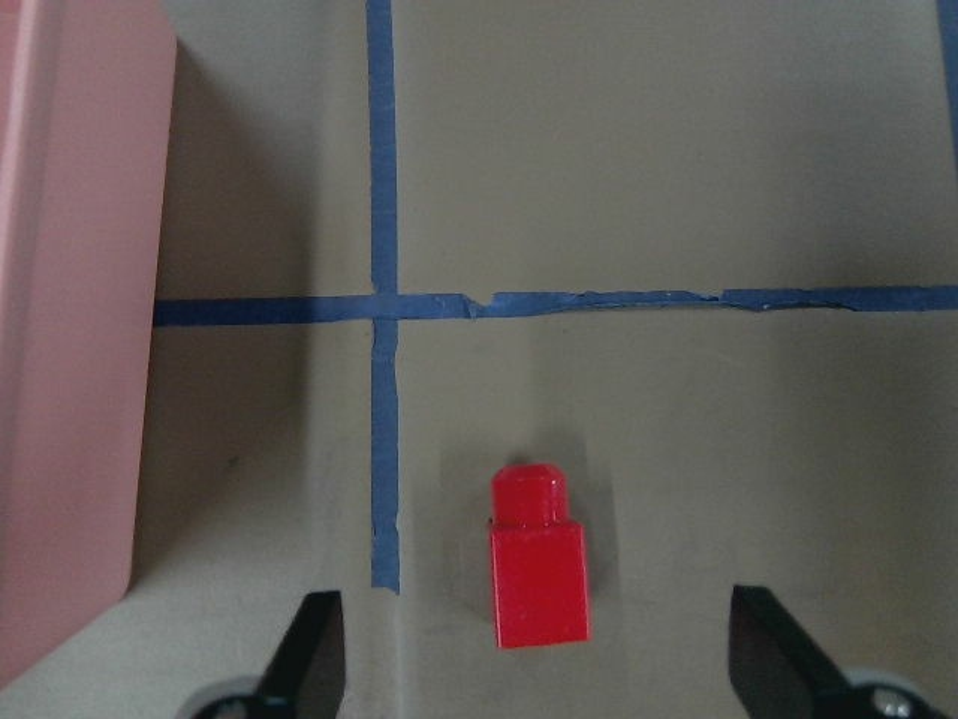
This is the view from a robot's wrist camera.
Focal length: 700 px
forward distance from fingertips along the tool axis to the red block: 7 centimetres
